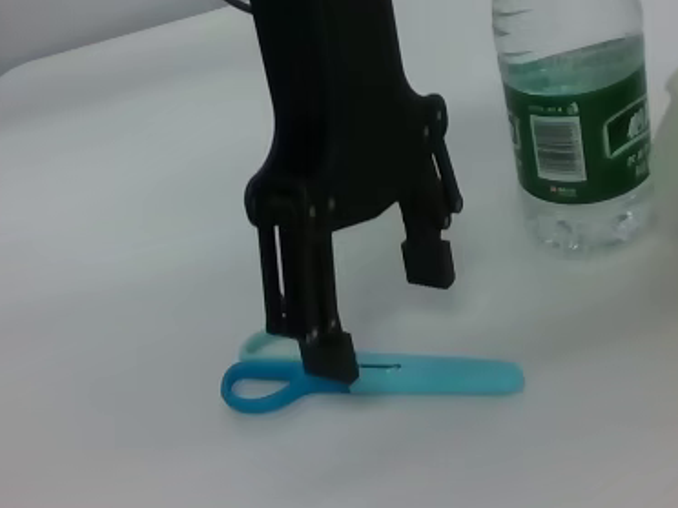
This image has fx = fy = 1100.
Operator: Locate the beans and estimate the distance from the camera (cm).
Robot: I'd need a view that shows the beans, and this one doesn't.
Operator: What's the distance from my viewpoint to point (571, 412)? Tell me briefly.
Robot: 41.1 cm or so.
